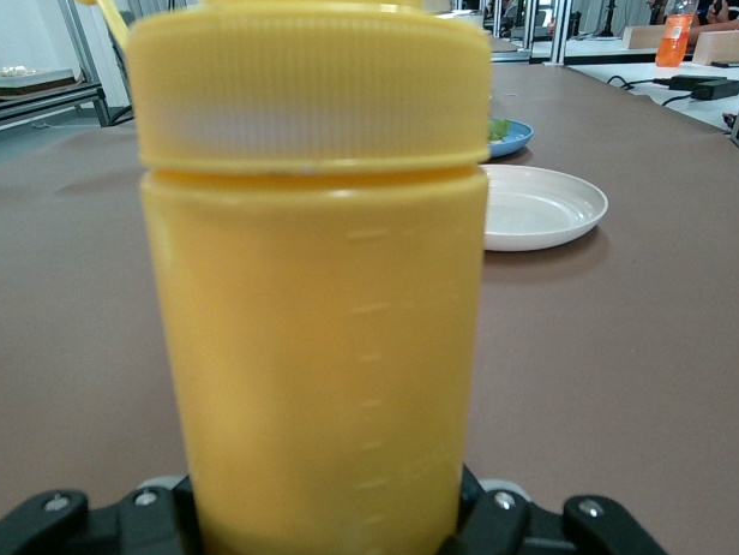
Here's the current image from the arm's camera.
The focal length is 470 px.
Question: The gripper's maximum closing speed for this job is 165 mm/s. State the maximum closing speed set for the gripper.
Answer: 165 mm/s

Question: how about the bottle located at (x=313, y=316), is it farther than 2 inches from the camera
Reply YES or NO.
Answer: YES.

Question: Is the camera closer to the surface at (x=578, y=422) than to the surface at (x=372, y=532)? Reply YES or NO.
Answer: NO.

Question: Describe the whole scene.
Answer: A yellow container with a ridged lid fills the foreground, with black gripper parts at its base. Behind it, a white plate and a blue dish holding something green sit on a brown surface. Further back are a bottle of orange liquid, black cables and metal frames.

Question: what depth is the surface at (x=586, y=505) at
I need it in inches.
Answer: About 4.1 inches.

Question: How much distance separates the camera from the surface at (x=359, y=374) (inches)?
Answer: About 2.9 inches.

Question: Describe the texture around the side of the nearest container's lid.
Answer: Fine vertical ridges

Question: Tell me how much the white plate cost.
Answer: The photo can't show its price.

